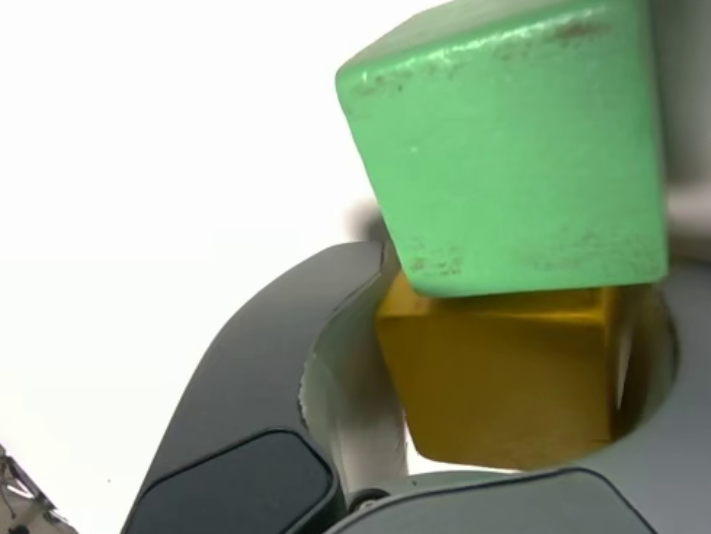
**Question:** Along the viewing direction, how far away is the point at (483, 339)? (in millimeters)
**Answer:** 94

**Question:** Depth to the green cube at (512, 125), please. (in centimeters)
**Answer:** 7.5

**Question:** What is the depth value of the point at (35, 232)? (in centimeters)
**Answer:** 20.5

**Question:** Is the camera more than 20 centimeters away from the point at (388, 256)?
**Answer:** No

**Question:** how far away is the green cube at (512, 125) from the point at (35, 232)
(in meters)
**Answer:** 0.185

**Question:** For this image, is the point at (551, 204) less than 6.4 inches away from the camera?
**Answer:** Yes

